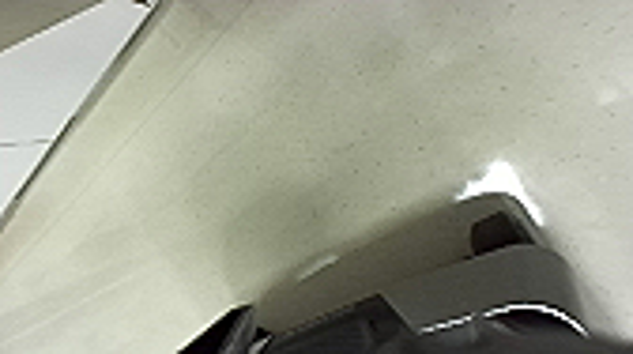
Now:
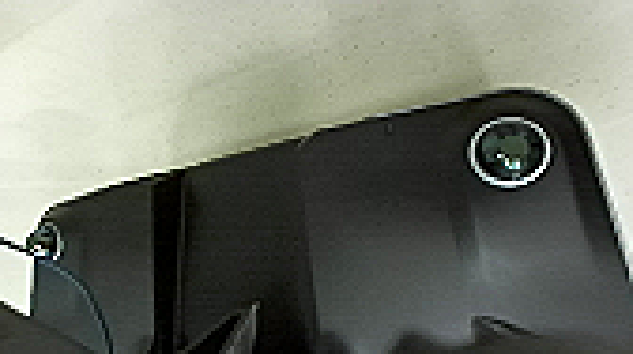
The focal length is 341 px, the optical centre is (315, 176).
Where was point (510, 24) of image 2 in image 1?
[431, 41]
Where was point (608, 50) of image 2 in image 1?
[520, 38]
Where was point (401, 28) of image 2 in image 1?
[343, 73]
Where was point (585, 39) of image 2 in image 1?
[498, 34]
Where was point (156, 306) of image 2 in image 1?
out of view
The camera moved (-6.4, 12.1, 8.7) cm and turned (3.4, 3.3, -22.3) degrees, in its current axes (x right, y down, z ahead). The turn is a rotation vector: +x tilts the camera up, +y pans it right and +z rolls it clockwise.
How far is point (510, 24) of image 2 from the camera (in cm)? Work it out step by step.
In image 1: (431, 41)
Lens distortion: small
Without the rotation = (431, 41) rotated by (-3.4, -3.3, 22.3) degrees = (445, 114)
Disparity in y = 114 − 24 = 90 px
Pixels from centre = 114 − 176 = -62 px
Depth = (focal length × move down − pixels from centre × move ahead) / disparity = (341 × 12.1 − (-62) × 8.7) / 90 = (4126.1 − (-539.4)) / 90 = 4665.5 / 90 = 51.8 cm
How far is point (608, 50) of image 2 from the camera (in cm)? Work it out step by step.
In image 1: (520, 38)
Lens distortion: small
Without the rotation = (520, 38) rotated by (-3.4, -3.3, 22.3) degrees = (523, 144)
Disparity in y = 144 − 50 = 94 px
Pixels from centre = 144 − 176 = -32 px
Depth = (focal length × move down − pixels from centre × move ahead) / disparity = (341 × 12.1 − (-32) × 8.7) / 94 = (4126.1 − (-278.4)) / 94 = 4404.5 / 94 = 46.9 cm
